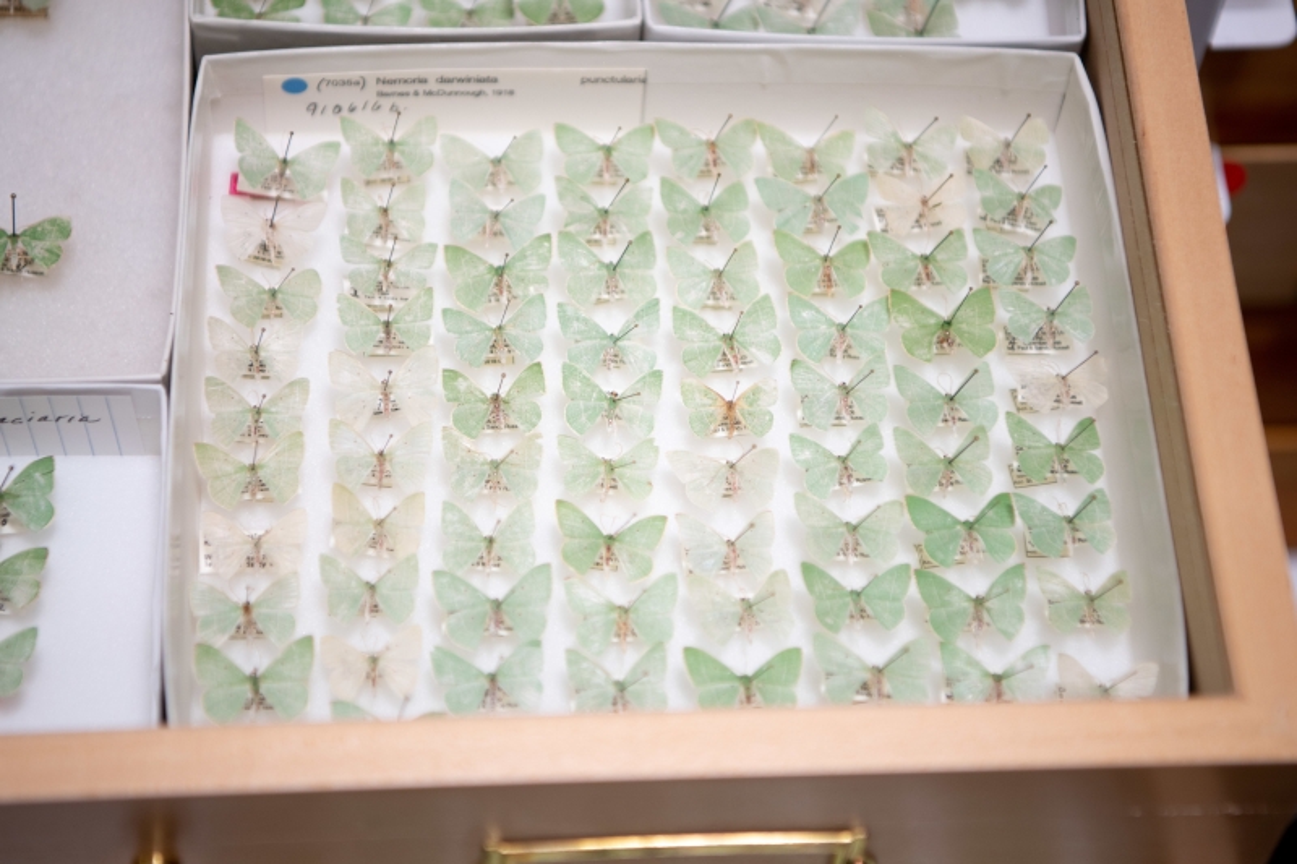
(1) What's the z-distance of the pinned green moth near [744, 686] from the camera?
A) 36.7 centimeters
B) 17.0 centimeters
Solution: A
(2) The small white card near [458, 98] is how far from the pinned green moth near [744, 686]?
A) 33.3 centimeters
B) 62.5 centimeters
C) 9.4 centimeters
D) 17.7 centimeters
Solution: D
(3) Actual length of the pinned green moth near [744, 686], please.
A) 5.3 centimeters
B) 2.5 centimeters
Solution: B
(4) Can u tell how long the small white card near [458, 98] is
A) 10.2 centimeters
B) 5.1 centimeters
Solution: A
